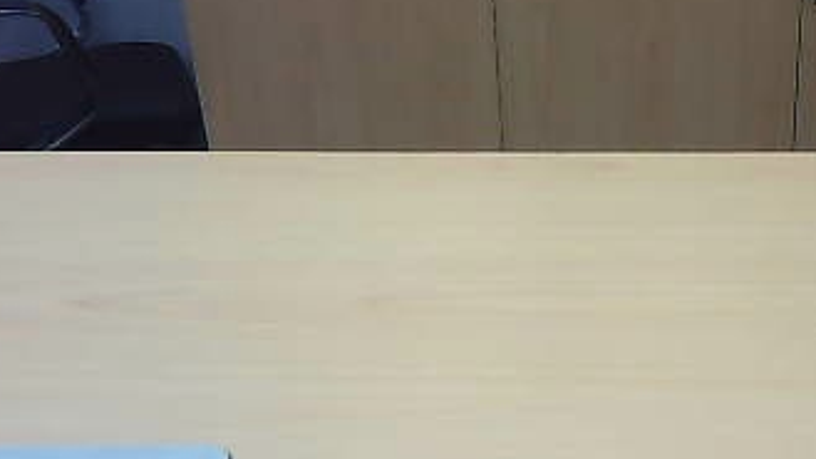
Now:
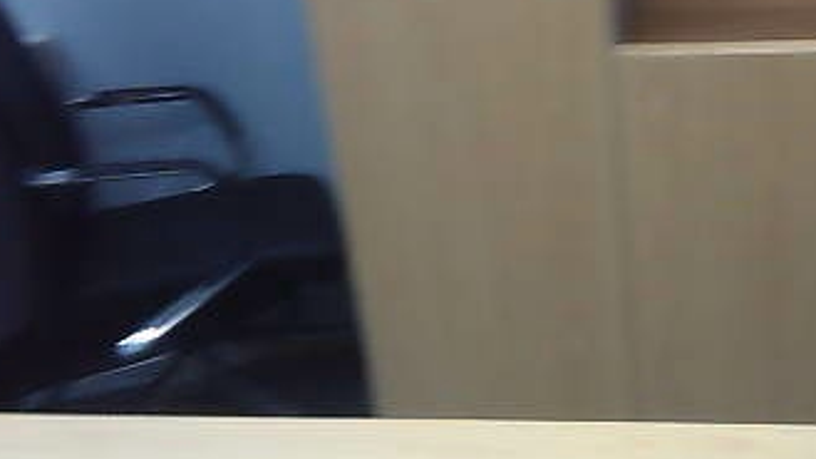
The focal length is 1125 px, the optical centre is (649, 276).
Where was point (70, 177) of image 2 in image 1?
out of view
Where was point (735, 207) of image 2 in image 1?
[618, 64]
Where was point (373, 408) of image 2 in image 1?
hidden
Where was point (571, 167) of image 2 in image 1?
[447, 19]
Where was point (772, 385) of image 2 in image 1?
hidden
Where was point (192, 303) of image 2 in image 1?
hidden
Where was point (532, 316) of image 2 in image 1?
hidden
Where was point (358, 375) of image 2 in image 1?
hidden
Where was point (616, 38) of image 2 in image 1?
out of view
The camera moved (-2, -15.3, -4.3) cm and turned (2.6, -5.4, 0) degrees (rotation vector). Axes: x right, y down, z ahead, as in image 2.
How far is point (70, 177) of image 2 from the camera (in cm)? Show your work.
Match in image 1: out of view, so can't triangulate
Depth ~ 188.2 cm
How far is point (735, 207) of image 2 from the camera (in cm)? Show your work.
Match in image 1: (618, 64)
Lens distortion: small
With the camera's turn undone = (618, 64) rotated by (-2.6, 5.4, 0) degrees = (724, 116)
Shift in y = 116 - 207 = -91 px
Pixels from centre = 116 - 276 = -160 px
Depth = (focal length * move down - pixels from centre * move ahead) / shift = (1125 * (-15.3) - (-160) * (-4.3)) / (-91) = (-17212.5 - 688) / (-91) = -17900.5 / (-91) = 196.7 cm
